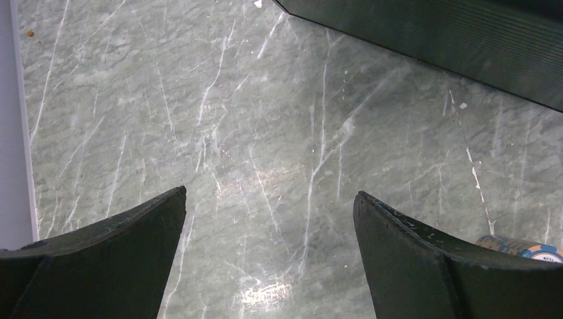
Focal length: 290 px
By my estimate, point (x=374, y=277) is 11.6 centimetres from the camera.
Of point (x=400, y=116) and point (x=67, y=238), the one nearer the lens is point (x=67, y=238).
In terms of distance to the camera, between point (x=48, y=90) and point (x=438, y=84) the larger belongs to point (x=48, y=90).
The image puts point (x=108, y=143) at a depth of 34.9 centimetres.
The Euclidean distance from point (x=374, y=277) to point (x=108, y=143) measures 34.8 centimetres.
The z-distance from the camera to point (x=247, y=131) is 32.8 centimetres.
